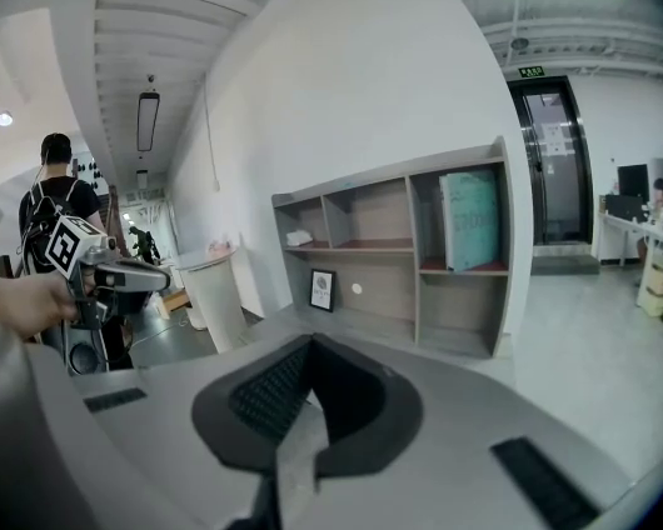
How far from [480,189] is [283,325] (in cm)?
91.2

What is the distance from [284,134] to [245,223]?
2.444 feet

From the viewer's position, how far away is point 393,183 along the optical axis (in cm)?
61.7

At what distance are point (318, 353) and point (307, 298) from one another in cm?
96.5

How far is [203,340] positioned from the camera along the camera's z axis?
1.496 m

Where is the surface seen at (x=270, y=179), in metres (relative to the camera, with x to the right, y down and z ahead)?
(-0.348, -0.494, 0.984)

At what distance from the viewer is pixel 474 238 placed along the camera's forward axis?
0.445m

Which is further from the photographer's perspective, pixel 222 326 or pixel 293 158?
pixel 222 326

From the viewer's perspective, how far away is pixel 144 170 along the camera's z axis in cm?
211.9

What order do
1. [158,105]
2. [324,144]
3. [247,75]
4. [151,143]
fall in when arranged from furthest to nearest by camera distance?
[151,143]
[158,105]
[247,75]
[324,144]

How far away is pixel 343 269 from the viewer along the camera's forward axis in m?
0.889

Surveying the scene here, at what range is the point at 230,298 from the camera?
123.2 centimetres

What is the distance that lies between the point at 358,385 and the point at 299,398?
41 mm

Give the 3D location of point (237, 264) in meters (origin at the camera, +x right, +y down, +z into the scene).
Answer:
(-0.885, 0.008, 1.646)

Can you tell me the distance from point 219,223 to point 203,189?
1.743 ft

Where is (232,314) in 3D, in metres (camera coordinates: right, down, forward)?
(-0.706, 0.371, 1.243)

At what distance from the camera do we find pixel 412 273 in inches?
27.34

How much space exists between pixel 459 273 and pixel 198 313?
6.672ft

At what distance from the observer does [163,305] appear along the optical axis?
135.7 centimetres

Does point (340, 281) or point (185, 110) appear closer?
point (340, 281)

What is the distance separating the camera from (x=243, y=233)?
1391mm

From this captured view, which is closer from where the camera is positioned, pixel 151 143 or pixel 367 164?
pixel 367 164

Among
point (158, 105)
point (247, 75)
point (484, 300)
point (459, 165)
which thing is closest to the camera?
point (459, 165)
